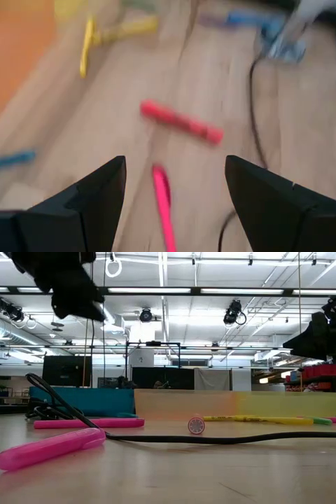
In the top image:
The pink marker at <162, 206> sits 0.260 meters from the camera.
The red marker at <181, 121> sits 0.316 meters from the camera.
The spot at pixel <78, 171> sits 0.265 meters from the camera.
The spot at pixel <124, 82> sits 0.351 meters from the camera.
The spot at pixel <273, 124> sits 0.365 meters from the camera.
